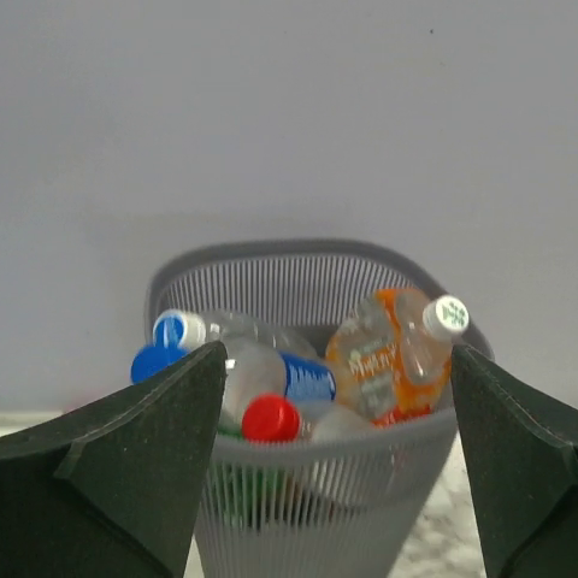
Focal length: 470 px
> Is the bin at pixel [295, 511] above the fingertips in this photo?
no
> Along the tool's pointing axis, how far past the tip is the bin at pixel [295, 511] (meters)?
around 0.011 meters
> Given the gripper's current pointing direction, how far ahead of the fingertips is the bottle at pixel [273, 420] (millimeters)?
around 38 millimeters
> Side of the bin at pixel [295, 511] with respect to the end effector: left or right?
left
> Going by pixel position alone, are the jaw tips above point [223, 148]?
no
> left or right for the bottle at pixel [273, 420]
left
